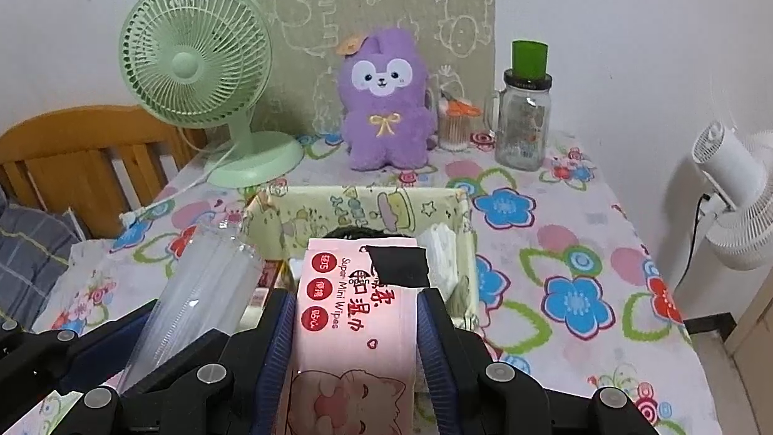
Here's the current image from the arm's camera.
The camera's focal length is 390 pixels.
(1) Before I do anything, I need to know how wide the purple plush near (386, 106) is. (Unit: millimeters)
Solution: about 126 millimeters
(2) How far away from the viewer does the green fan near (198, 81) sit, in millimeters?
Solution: about 440 millimeters
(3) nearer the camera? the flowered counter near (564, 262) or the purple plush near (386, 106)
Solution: the flowered counter
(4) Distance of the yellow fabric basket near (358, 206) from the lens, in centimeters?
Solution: about 35.9 centimeters
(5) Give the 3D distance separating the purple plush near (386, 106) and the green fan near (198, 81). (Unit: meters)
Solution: about 0.262 meters
